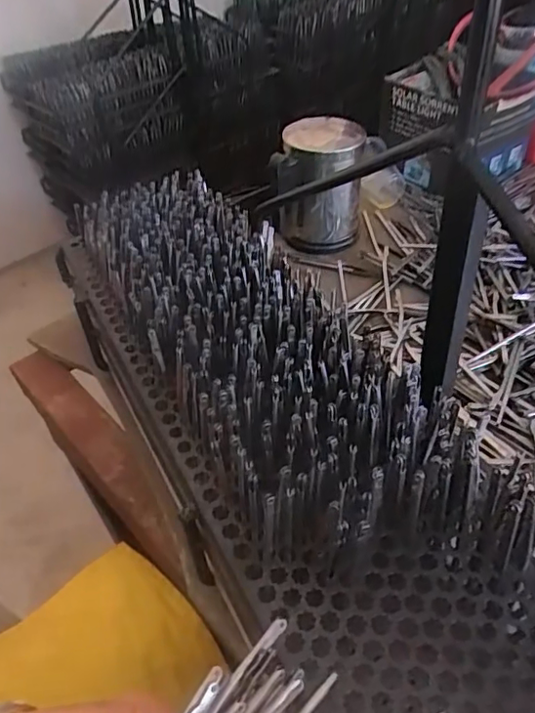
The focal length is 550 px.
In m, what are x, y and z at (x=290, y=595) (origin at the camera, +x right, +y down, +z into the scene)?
(0.010, 0.106, 0.246)

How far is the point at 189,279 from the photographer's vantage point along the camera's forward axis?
35.7 centimetres

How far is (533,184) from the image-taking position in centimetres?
61.3

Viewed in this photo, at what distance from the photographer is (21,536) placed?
932mm

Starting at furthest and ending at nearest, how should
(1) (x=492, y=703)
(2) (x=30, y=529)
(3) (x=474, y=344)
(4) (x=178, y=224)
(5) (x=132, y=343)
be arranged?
(2) (x=30, y=529), (3) (x=474, y=344), (4) (x=178, y=224), (5) (x=132, y=343), (1) (x=492, y=703)

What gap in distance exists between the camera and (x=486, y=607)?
9.21 inches

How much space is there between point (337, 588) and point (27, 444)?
3.125 ft

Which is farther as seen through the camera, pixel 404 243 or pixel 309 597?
pixel 404 243

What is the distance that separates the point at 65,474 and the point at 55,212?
66.4 cm

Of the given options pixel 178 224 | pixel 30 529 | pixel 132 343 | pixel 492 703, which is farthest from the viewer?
pixel 30 529

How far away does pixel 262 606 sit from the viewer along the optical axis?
0.24 m

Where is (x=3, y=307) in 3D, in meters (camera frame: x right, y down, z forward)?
(-0.643, -0.120, 1.345)

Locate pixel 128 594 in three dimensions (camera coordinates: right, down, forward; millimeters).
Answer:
(-97, 165, 384)

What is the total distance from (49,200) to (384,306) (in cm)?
105.8

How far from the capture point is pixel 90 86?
0.99m

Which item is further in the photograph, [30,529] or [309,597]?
[30,529]

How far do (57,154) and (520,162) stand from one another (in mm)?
902

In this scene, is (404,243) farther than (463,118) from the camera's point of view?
Yes

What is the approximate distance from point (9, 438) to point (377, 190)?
2.811ft

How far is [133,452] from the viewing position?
16.43 inches

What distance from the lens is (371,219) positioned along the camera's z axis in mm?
603

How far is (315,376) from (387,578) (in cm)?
10.2

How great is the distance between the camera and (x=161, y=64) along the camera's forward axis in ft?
3.39
